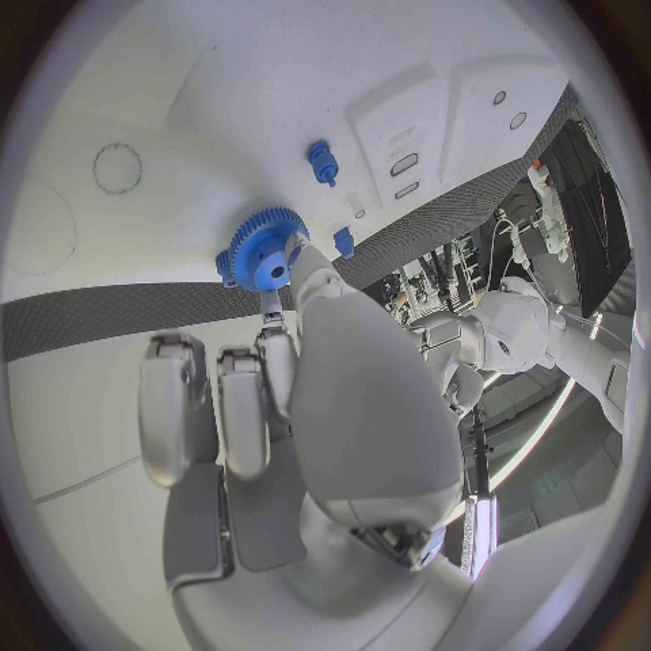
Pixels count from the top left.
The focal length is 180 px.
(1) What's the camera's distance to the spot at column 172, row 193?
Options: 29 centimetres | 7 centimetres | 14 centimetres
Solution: 7 centimetres
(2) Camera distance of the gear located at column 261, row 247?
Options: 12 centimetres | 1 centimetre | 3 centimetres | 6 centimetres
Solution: 12 centimetres
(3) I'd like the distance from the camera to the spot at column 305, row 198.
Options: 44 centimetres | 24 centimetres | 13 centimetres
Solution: 13 centimetres
